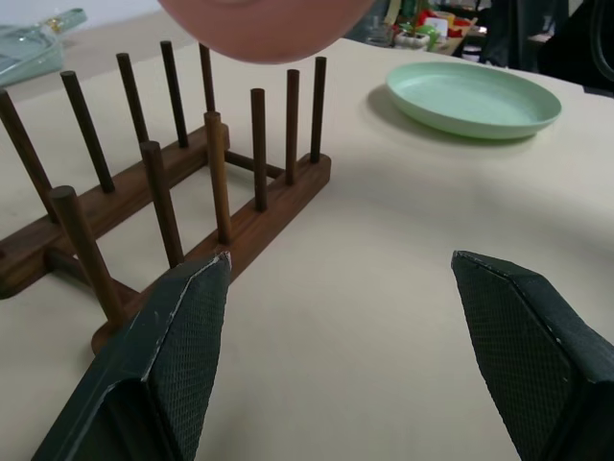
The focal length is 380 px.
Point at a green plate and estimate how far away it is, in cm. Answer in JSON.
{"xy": [474, 97], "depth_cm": 46.5}
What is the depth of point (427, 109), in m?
0.374
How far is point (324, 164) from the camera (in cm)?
29.3
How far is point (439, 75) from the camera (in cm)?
50.2
